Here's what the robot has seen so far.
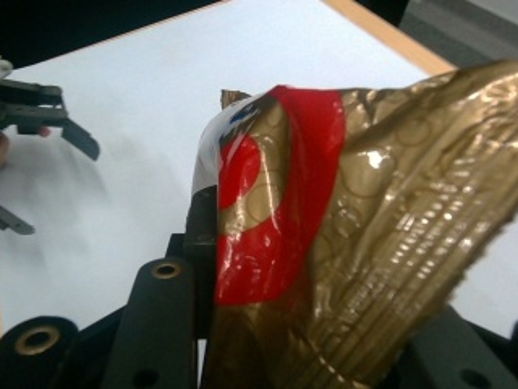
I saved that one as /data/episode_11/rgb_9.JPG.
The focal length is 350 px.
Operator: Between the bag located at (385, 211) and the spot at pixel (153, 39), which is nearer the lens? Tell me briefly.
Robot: The bag located at (385, 211), it seems.
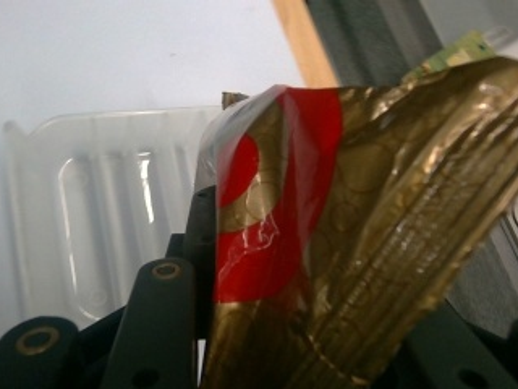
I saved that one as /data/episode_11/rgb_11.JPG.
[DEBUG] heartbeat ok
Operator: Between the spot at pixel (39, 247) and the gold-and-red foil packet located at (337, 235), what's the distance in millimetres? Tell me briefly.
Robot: Estimated: 242 mm.
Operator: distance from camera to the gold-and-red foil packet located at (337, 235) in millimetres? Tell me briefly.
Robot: 61 mm, roughly.
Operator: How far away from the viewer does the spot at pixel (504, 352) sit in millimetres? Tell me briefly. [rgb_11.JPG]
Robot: About 71 mm.
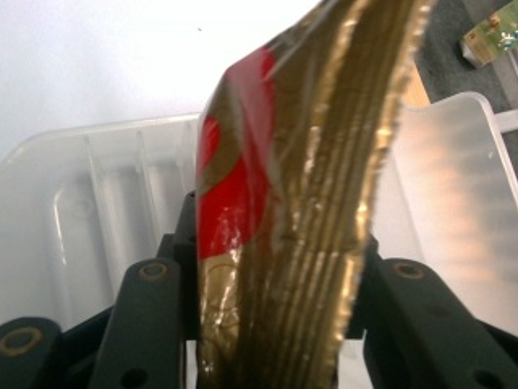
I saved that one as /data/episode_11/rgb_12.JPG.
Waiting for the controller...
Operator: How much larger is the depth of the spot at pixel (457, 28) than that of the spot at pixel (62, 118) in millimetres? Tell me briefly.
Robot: The spot at pixel (457, 28) is farther by 1062 mm.
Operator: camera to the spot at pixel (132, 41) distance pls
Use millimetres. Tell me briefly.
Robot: It's about 228 mm away.
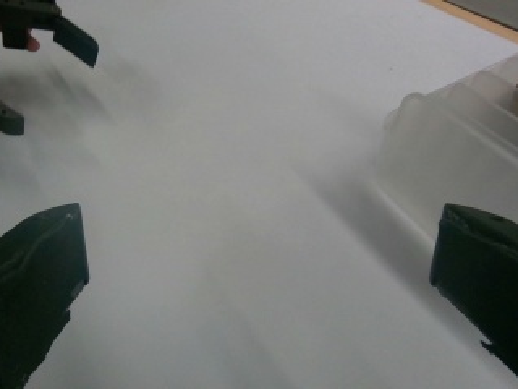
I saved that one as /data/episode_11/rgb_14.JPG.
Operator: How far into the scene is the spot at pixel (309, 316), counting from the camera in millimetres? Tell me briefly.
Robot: Close to 206 mm.
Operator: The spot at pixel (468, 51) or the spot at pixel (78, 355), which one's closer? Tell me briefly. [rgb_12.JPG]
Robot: It's the spot at pixel (78, 355).
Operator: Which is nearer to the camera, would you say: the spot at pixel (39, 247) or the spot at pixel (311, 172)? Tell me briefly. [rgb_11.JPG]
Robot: The closer one is the spot at pixel (311, 172).
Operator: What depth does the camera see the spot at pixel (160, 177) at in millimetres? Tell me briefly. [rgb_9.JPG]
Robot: Estimated at 348 mm.
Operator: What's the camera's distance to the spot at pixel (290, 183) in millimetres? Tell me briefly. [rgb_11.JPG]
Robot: It's about 69 mm away.
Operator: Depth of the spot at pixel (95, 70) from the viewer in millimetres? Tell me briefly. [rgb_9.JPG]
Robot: Close to 439 mm.
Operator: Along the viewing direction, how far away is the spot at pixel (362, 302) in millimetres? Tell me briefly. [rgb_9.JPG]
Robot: The spot at pixel (362, 302) sits about 61 mm away.
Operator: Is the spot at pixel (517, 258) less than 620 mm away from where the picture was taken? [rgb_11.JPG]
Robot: no
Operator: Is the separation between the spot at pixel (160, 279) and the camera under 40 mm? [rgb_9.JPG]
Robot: no
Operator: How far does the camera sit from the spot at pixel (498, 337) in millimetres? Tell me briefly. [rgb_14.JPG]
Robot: Estimated at 75 mm.
